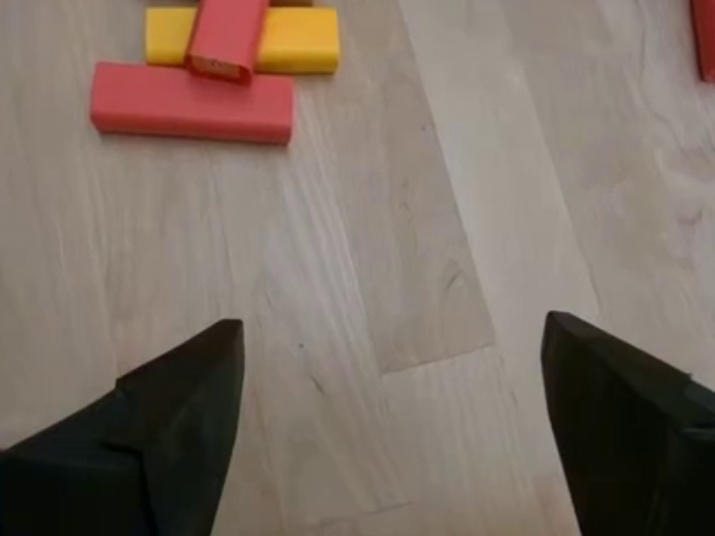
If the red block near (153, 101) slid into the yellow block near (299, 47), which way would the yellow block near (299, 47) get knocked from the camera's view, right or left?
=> right
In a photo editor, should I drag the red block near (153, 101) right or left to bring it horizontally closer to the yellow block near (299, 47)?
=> right
